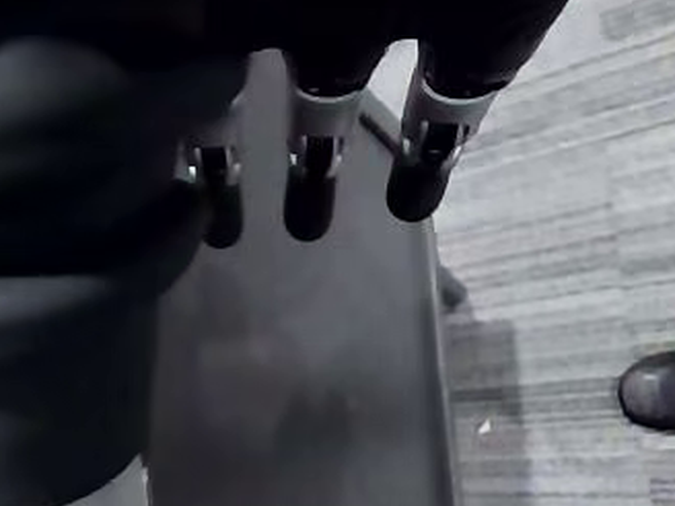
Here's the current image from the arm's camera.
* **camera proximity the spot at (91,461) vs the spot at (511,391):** The spot at (91,461)
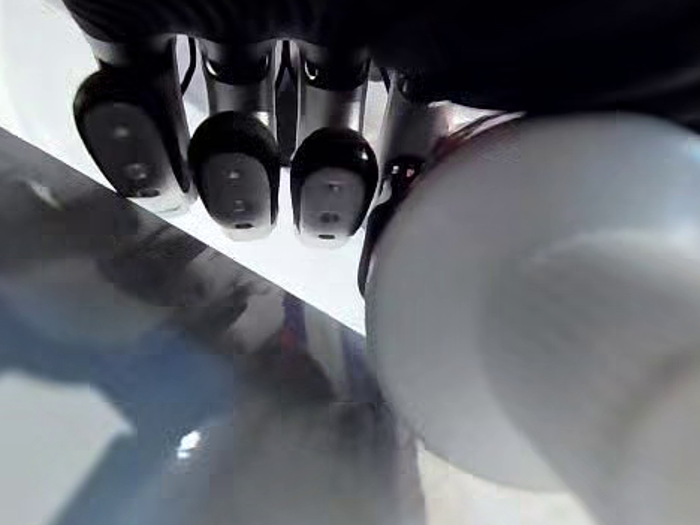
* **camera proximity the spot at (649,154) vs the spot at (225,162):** The spot at (649,154)
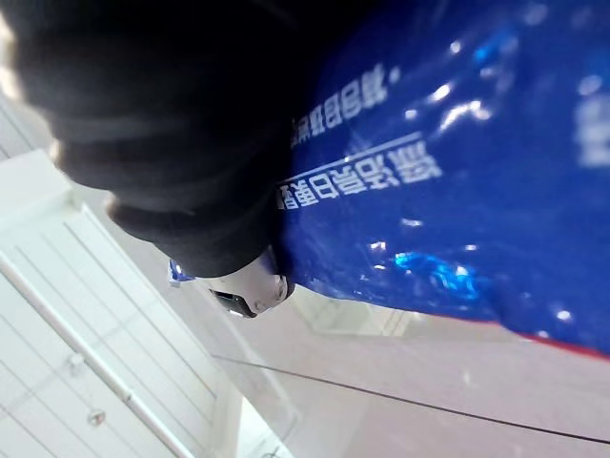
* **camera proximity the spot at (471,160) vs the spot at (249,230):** The spot at (471,160)
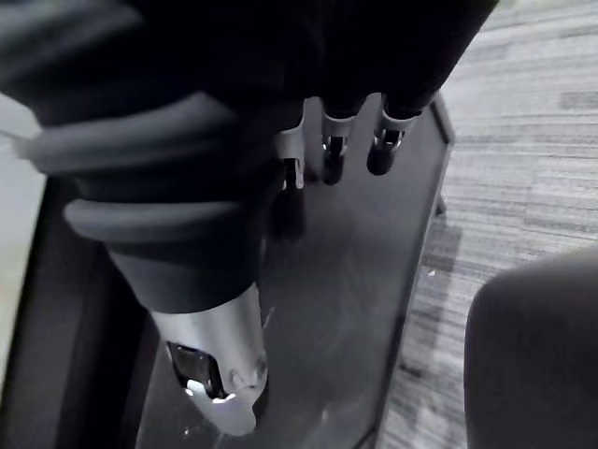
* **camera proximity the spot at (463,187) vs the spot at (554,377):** The spot at (554,377)
